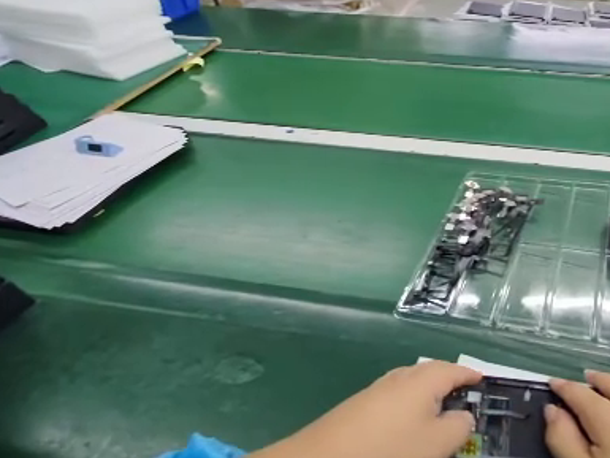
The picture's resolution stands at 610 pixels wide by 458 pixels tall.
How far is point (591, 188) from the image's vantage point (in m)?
0.512

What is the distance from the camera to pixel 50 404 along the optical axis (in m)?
0.482

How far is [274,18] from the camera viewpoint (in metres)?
1.335

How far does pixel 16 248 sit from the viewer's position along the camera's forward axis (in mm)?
646

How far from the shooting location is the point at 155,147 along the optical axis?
2.311ft

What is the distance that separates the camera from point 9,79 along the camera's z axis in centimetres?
97.4

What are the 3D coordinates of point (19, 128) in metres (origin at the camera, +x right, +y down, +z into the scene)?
(-0.375, -0.190, 0.792)

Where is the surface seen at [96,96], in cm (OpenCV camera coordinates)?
(-32.4, -29.2, 89.3)

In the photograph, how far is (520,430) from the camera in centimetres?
31.0

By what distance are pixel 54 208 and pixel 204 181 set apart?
158 millimetres

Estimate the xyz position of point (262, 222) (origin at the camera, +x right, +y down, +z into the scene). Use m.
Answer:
(-0.044, -0.013, 0.621)

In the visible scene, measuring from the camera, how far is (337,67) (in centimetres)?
188.3

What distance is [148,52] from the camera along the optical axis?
3.051 feet
